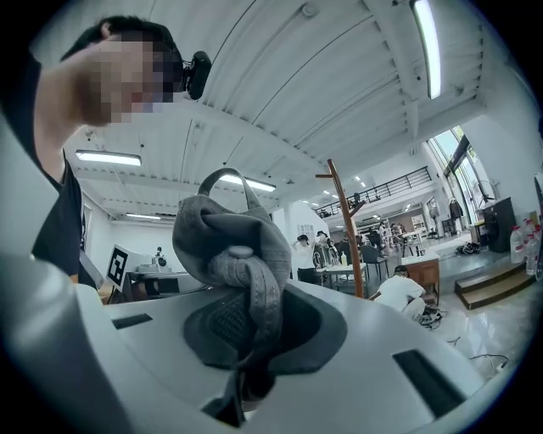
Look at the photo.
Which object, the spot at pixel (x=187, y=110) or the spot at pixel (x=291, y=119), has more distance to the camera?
The spot at pixel (x=291, y=119).
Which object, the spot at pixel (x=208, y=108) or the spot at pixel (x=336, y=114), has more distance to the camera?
The spot at pixel (x=336, y=114).
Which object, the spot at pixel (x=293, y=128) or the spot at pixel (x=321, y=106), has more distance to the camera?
The spot at pixel (x=293, y=128).
